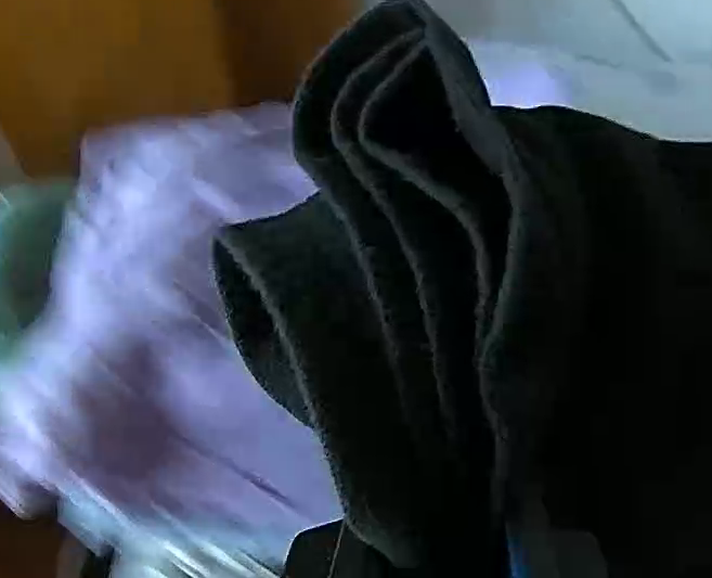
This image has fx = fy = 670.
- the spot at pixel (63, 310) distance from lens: 12 inches
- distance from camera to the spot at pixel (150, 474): 10 inches
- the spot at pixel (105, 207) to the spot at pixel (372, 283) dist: 10 inches
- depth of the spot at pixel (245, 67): 27 inches
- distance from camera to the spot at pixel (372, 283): 4 inches
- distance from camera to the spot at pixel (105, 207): 13 inches
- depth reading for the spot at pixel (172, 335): 10 inches
